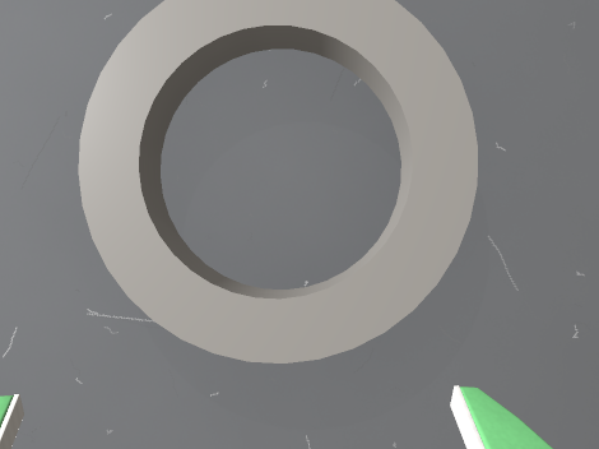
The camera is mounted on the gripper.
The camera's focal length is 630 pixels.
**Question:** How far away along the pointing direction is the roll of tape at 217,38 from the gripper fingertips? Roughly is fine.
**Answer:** 102 mm or so.

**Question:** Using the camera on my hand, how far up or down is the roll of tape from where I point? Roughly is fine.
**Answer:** Target offset 33 mm up.

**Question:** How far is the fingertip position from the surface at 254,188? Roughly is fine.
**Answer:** approx 101 mm

